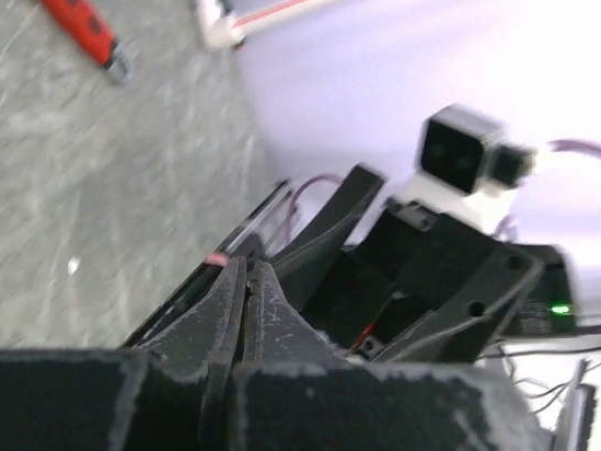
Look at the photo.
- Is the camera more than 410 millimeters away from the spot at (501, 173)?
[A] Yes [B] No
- [B] No
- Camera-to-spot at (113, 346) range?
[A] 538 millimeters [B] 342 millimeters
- [B] 342 millimeters
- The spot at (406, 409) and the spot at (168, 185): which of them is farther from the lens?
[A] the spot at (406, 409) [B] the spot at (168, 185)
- [B] the spot at (168, 185)
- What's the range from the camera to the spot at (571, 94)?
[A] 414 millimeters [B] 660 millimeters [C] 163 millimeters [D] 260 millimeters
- [B] 660 millimeters
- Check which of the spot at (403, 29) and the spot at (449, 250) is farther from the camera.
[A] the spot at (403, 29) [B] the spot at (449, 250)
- [A] the spot at (403, 29)
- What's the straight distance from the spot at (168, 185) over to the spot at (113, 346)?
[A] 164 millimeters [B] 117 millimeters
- [A] 164 millimeters
